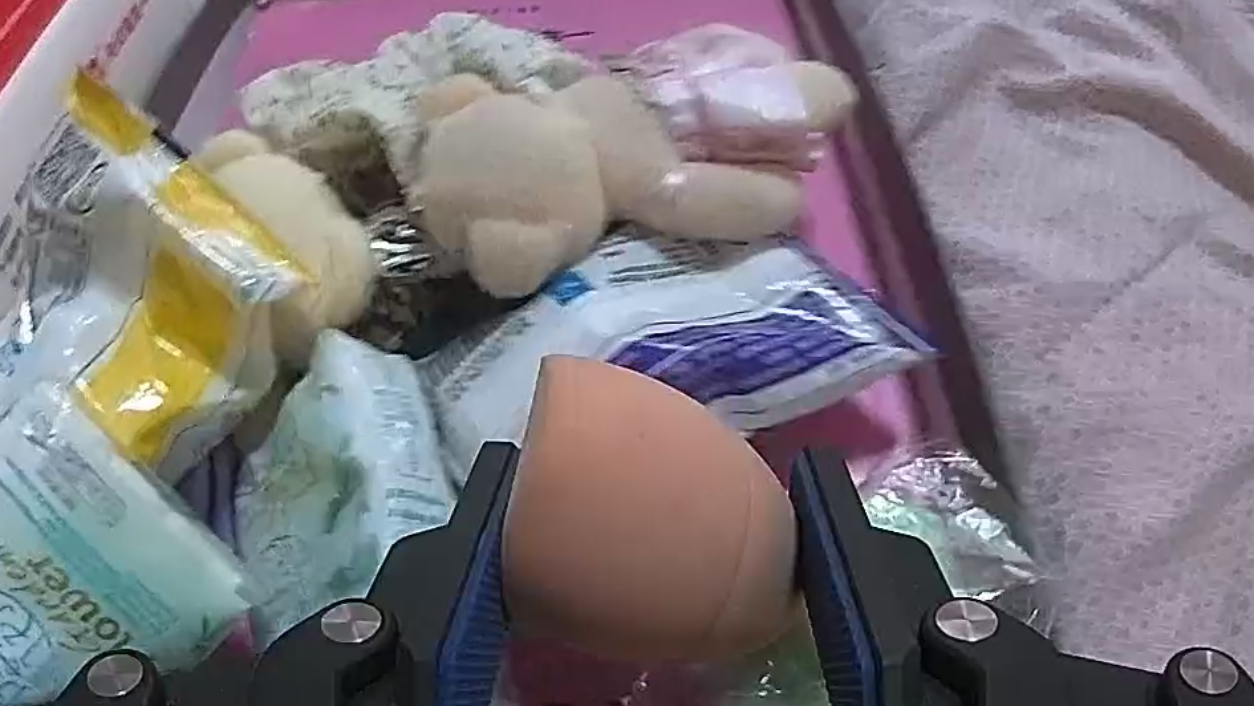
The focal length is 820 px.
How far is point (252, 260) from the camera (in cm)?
14.1
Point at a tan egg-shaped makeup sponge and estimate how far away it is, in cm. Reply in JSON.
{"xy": [649, 514], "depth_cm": 9.6}
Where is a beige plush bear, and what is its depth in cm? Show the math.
Position in the image: (536, 182)
Opposite edges: (415, 188), (799, 181)
Span in the image = √((799 - 415)² + (188 - 181)²) = 384 px
Actual span ≈ 8.5 cm
Distance = focal length × actual span / span in the image = 820 × 8.5 / 384 = 18.2 cm
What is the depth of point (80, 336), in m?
0.131
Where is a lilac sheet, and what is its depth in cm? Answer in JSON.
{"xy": [1147, 89], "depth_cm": 24.6}
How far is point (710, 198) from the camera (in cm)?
17.8
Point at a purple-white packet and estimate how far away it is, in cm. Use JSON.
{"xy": [735, 335], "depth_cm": 16.4}
